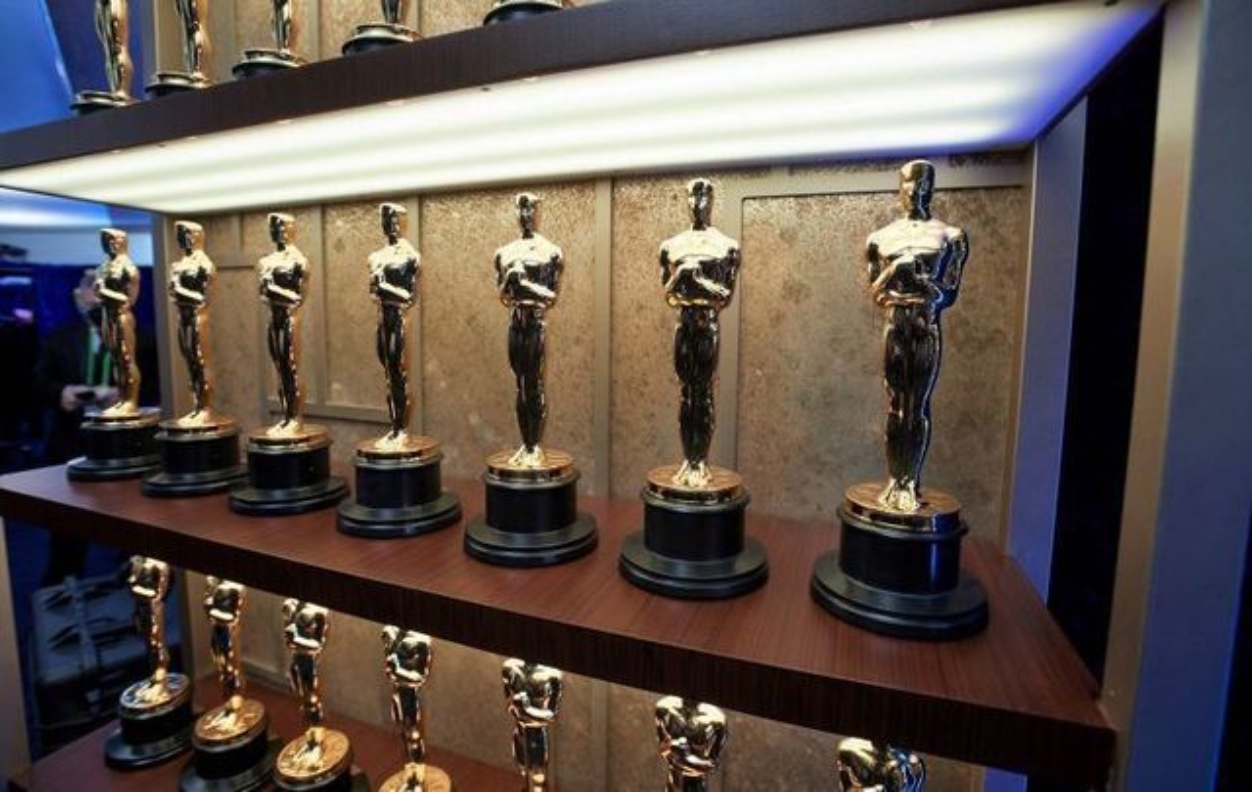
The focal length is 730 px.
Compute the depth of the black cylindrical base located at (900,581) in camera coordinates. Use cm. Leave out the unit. 53.0
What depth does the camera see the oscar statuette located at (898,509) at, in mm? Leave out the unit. 533
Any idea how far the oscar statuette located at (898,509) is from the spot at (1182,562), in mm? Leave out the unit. 174
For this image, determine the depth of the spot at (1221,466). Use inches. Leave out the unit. 15.0
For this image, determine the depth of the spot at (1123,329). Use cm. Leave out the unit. 67.1
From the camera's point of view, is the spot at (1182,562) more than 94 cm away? no
